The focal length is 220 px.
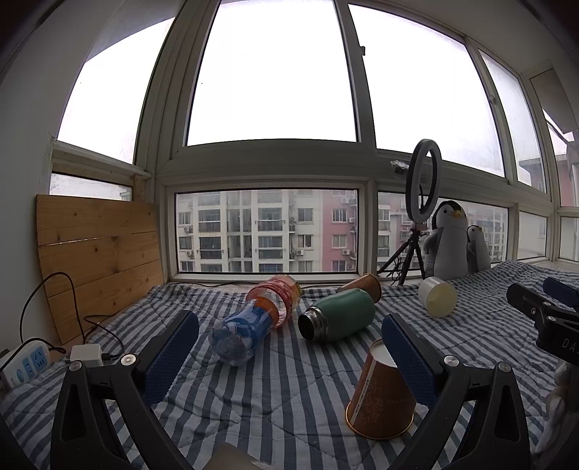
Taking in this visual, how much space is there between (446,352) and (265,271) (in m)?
0.604

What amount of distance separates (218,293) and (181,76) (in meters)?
0.794

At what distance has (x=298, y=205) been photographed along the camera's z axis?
2.370 feet

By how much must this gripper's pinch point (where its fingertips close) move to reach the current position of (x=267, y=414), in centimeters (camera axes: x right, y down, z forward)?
(-2.3, 13.4, 4.5)

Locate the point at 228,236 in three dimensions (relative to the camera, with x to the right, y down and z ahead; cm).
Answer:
(-20.8, -3.2, 73.0)

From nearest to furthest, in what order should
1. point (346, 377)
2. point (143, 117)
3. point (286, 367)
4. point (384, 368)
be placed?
point (384, 368) → point (346, 377) → point (286, 367) → point (143, 117)

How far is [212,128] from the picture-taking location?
0.646m

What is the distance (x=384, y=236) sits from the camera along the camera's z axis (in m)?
0.727

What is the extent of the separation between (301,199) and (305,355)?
0.530 meters

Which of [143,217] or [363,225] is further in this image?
[363,225]

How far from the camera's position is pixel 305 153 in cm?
63.8

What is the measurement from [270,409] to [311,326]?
15.8 cm

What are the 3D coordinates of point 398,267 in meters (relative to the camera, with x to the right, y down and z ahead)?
(0.354, 0.069, 0.671)

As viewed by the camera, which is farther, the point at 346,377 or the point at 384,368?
the point at 346,377

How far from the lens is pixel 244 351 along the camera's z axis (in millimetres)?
252

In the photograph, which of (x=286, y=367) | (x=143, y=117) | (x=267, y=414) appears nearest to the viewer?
(x=267, y=414)

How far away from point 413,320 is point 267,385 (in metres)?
0.304

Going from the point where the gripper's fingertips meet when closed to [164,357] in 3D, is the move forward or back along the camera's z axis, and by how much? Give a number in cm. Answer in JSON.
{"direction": "back", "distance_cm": 6.1}

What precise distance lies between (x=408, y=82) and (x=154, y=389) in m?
1.098

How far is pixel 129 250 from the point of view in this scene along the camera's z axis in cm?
47.6

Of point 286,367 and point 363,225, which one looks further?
point 363,225

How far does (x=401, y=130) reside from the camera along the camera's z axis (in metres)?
0.678

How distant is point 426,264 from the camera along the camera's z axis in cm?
66.9

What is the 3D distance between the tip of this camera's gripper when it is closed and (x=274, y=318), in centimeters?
23.5

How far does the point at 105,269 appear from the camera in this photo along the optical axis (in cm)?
37.5

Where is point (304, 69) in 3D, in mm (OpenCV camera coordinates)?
(52, -651, 625)

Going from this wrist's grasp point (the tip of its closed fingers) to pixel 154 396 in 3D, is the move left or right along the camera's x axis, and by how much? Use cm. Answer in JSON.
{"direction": "left", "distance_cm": 5.0}
